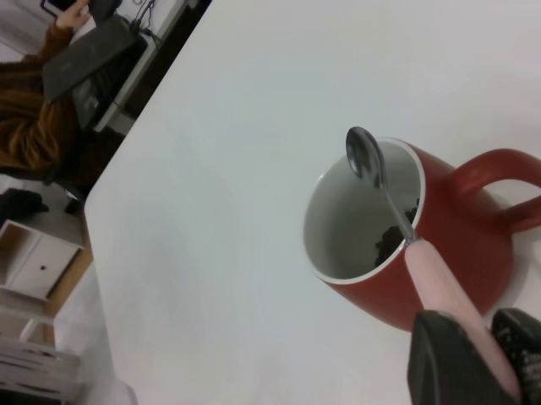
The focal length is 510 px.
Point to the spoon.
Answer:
(385, 190)

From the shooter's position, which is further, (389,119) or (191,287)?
(191,287)

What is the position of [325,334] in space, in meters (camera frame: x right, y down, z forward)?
(0.041, 0.088, 0.355)

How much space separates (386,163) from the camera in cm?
25.8

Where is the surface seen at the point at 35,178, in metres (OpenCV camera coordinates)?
(-0.762, -0.096, 1.718)

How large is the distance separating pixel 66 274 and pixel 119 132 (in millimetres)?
1592

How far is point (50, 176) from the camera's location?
166.9 centimetres

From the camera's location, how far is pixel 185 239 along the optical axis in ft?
1.812

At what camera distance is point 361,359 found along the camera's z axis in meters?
0.325

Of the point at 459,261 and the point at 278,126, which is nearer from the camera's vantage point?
the point at 459,261

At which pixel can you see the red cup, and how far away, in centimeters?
(469,240), 24.6 centimeters

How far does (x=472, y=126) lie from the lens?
1.089 ft

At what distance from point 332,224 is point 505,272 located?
91 millimetres

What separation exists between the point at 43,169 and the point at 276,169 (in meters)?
1.390

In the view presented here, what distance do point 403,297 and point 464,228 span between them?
0.044 meters

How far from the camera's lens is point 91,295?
1257mm

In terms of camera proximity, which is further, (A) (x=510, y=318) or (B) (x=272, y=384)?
(B) (x=272, y=384)

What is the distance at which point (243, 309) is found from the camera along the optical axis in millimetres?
431

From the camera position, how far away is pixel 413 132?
1.203 feet
